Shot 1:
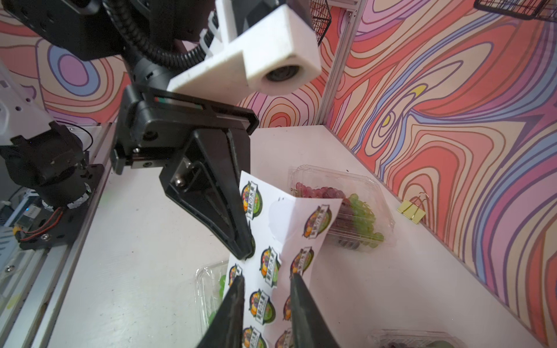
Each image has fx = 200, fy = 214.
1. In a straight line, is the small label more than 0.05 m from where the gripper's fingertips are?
No
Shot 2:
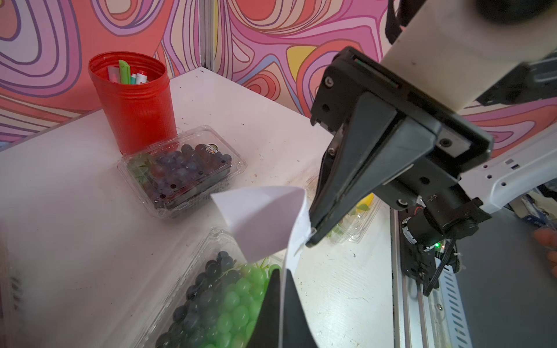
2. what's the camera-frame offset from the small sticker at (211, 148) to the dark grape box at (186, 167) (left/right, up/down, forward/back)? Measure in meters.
0.028 m left, 0.034 m down, 0.039 m back
